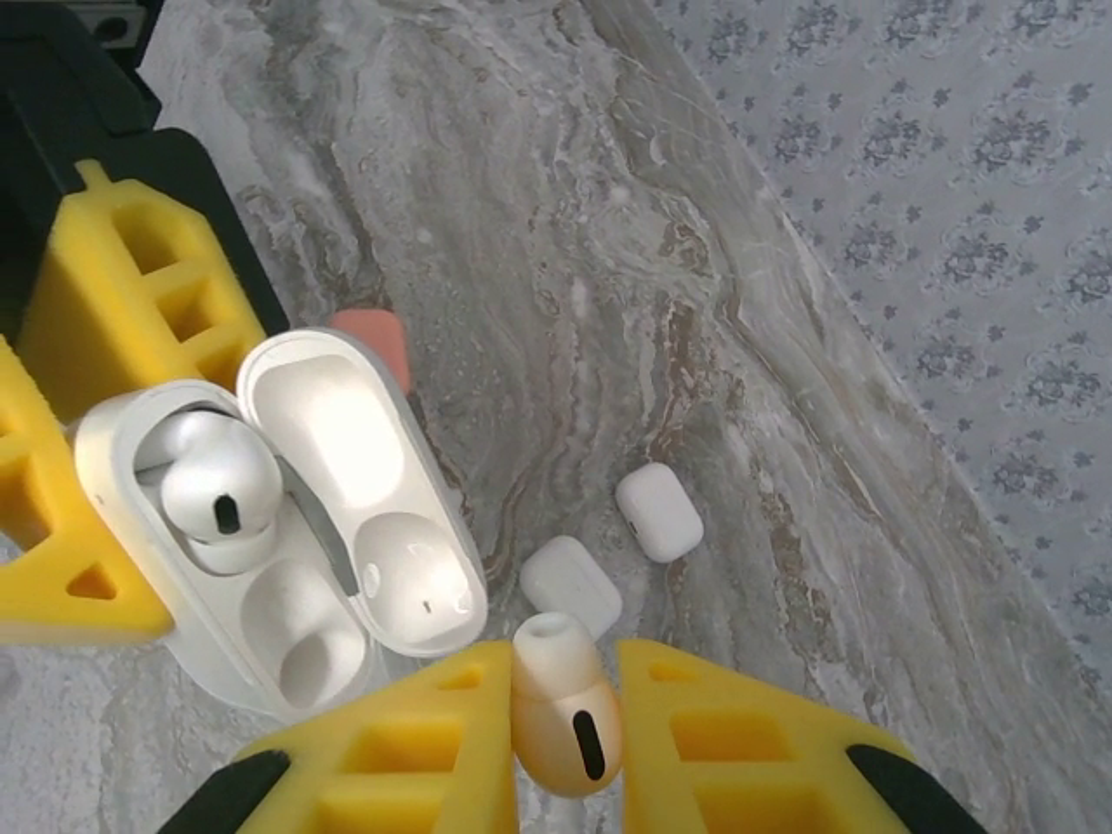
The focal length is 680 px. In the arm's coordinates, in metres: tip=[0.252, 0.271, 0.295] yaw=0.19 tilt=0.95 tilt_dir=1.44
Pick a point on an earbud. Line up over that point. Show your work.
Earbud: at (565, 716)
Spot straight below the gripper: (565, 674)
Gap right in the image ≈ -0.004 m
Gap up in the image ≈ -0.005 m
Image right, in the arm's axes = (cos(yaw), sin(yaw)) = (cos(0.19), sin(0.19)) = (0.982, 0.189)
Image up, in the arm's axes = (-sin(yaw), cos(yaw)) = (-0.189, 0.982)
Move = gap right × image right + gap up × image up = -0.004 × (0.982, 0.189) + (-0.005) × (-0.189, 0.982) = (-0.003, -0.006) m
Goal = tip + move = (0.252, 0.271) + (-0.003, -0.006) = (0.249, 0.265) m
Length of the move = √((-0.003)² + (-0.006)²) = 0.007 m
Lined up to begin with (within 0.02 m)? 0.007 < 0.02, so yes
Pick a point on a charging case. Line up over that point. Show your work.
Charging case: at (280, 638)
Spot straight below the gripper: (565, 674)
Gap right in the image ≈ -0.037 m
Gap up in the image ≈ 0.006 m
Image right, in the arm's axes = (cos(yaw), sin(yaw)) = (cos(0.19), sin(0.19)) = (0.982, 0.189)
Image up, in the arm's axes = (-sin(yaw), cos(yaw)) = (-0.189, 0.982)
Move = gap right × image right + gap up × image up = -0.037 × (0.982, 0.189) + 0.006 × (-0.189, 0.982) = (-0.037, -0.001) m
Goal = tip + move = (0.252, 0.271) + (-0.037, -0.001) = (0.215, 0.270) m
Length of the move = √((-0.037)² + (-0.001)²) = 0.037 m
Lined up to begin with (within 0.02 m)? 0.037 ≥ 0.02, so no
